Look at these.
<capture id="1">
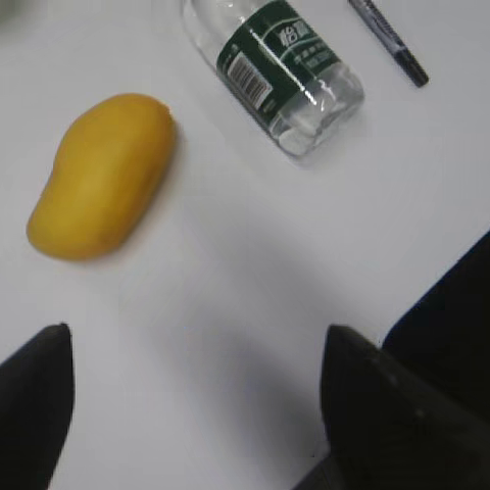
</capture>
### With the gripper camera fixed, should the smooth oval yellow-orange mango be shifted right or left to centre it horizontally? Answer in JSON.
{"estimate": "right"}

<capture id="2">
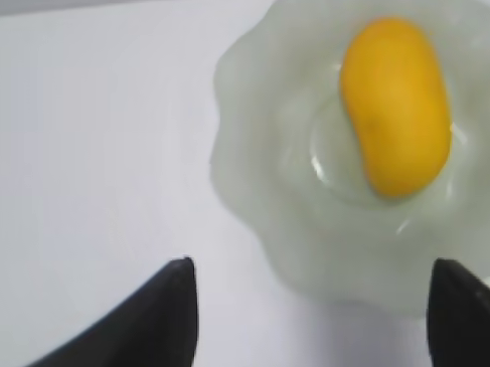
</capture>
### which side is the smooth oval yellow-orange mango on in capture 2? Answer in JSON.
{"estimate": "right"}

